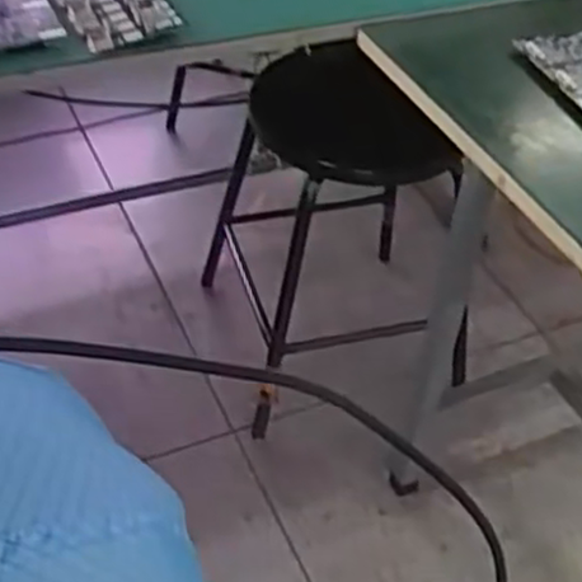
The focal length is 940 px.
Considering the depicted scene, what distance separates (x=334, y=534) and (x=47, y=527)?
1.196m

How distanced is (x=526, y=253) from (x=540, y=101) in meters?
0.779

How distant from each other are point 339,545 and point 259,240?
1.900 ft

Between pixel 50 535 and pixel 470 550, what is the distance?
1.202 m

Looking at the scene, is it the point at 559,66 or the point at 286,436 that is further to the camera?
the point at 286,436

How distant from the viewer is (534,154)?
32.67 inches

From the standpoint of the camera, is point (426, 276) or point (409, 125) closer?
point (409, 125)

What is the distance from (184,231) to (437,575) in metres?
0.829

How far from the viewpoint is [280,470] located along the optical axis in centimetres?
143.5

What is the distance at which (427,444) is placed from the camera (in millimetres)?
1460

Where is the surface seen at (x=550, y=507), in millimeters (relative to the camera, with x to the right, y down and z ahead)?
(392, 326, 1418)

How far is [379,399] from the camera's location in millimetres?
1454

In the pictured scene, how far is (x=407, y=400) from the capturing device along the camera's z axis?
1.437 m

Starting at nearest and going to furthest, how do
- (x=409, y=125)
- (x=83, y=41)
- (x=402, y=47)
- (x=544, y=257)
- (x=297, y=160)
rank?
(x=83, y=41) < (x=402, y=47) < (x=409, y=125) < (x=297, y=160) < (x=544, y=257)

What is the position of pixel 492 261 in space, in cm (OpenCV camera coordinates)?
(36.1, -5.3, 166.8)

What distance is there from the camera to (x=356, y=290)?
1.772 metres

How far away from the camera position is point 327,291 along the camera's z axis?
1.792m

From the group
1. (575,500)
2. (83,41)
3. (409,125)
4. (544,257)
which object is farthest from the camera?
(544,257)

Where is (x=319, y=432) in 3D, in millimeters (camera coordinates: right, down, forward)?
(44, 217, 1451)

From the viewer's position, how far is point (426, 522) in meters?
1.377

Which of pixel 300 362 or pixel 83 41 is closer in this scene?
pixel 83 41

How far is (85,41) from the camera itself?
2.832 ft

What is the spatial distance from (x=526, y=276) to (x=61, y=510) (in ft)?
4.929
